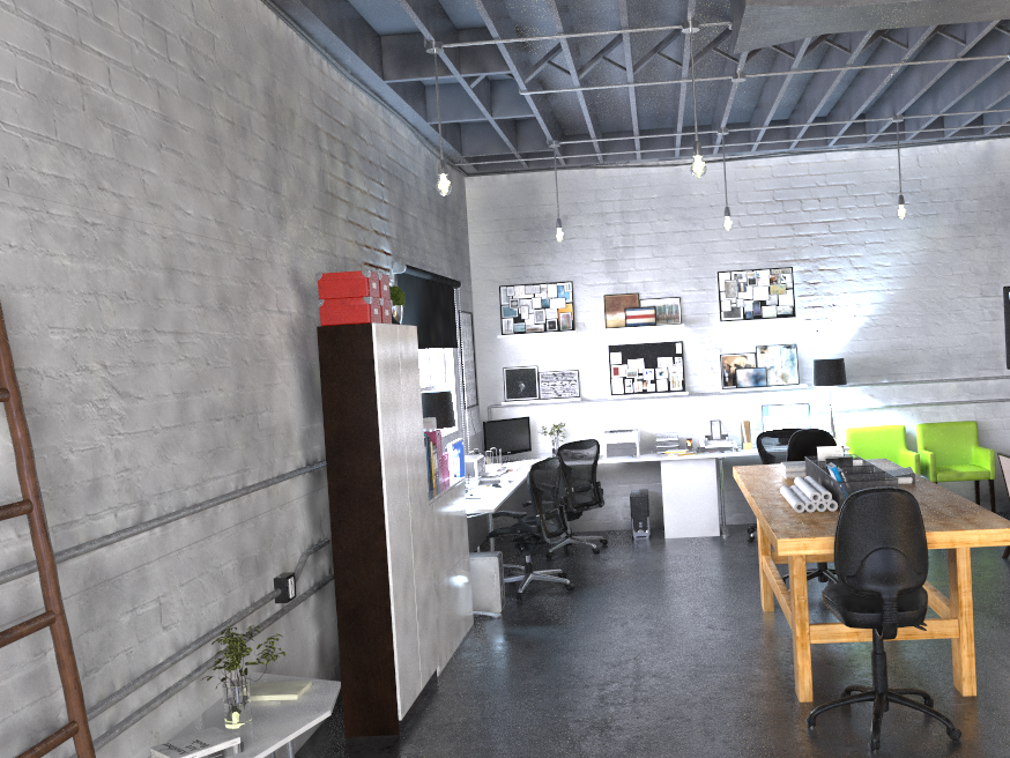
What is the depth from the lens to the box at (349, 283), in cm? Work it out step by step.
Edge pixels: (318, 286), (380, 283)
True size parallel to the image plane ≈ 31.0 cm
Size in pixels = √((380 - 318)² + (286 - 283)²) = 62 px
Focal length ≈ 1020 px
Distance from the camera = focal length × true size / size in pixels = 1020 × 31.0 / 62 = 510.0 cm
